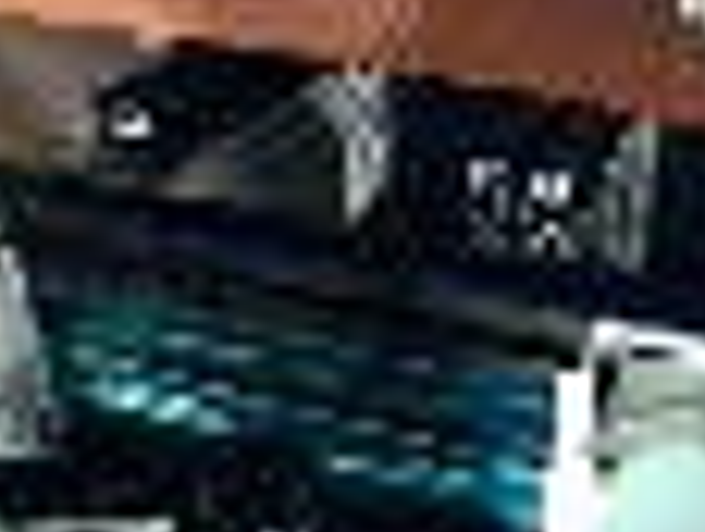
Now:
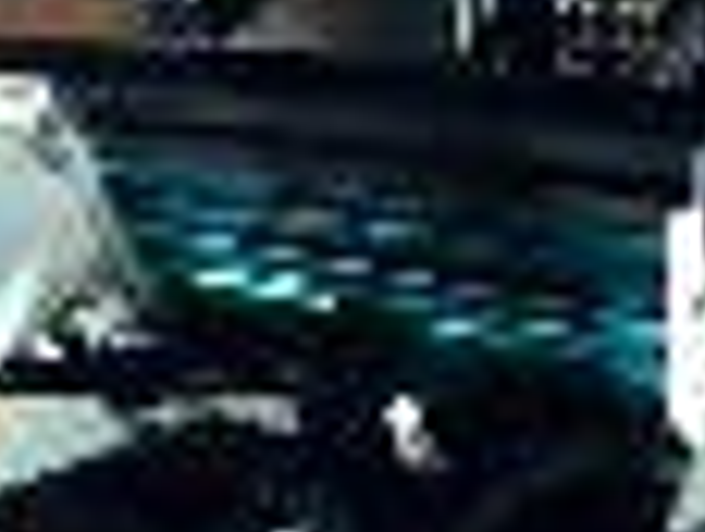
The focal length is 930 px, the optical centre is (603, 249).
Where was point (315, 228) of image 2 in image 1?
[227, 361]
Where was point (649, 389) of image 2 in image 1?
[529, 529]
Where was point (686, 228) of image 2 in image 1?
[574, 389]
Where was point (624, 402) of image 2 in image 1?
out of view
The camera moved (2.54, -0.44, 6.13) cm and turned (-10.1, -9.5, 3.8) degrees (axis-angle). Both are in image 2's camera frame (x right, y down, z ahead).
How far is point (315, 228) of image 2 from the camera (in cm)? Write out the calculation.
In image 1: (227, 361)
Lens distortion: too large to triangulate
Estimated depth ≈ 44.8 cm
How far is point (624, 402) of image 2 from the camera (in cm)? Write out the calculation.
In image 1: out of view, so can't triangulate
Estimated depth ≈ 44.8 cm
